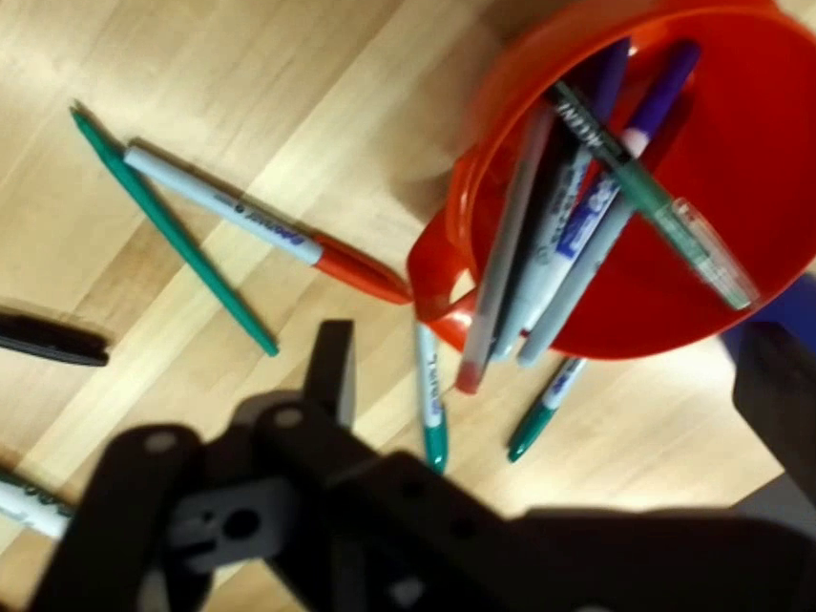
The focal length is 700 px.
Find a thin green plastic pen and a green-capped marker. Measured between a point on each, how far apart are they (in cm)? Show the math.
Thin green plastic pen: pixel (106, 147), depth: about 27.9 cm
Green-capped marker: pixel (552, 398), depth: about 40.1 cm
Difference across the image: about 23.5 cm
Depth difference = 40.1 - 27.9 = 12.2 cm
Total distance = sqrt(difference across the image^2 + depth difference^2) = sqrt(23.5^2 + 12.2^2) = 26.5 cm
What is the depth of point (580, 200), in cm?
27.0
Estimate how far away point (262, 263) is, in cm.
32.8
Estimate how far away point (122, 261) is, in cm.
31.6
